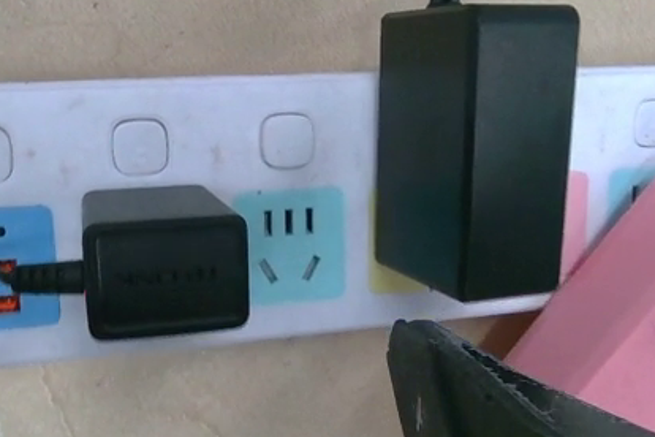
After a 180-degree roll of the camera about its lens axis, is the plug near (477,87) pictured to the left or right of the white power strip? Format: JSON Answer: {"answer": "left"}
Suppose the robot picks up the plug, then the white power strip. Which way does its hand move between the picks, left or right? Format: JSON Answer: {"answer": "left"}
